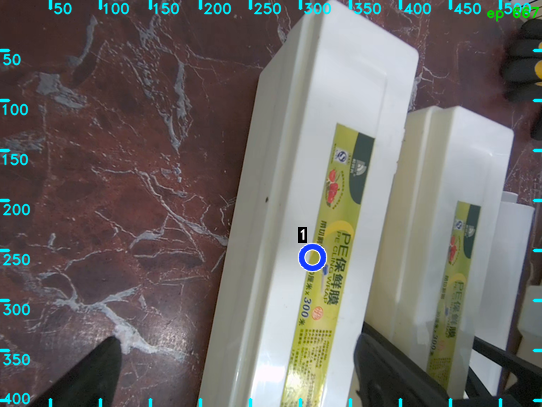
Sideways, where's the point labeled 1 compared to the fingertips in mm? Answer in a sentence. To line the gripper up with the point labeled 1, it needs to move 44mm right.
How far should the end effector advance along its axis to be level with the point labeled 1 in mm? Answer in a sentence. Only counting the approach direction, the point labeled 1 is forward of the fingertip plane by 49mm.
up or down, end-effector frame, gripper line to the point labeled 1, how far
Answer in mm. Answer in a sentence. In the eye-in-hand camera, the up/down gap between the gripper's aim and the point labeled 1 is 3mm up.
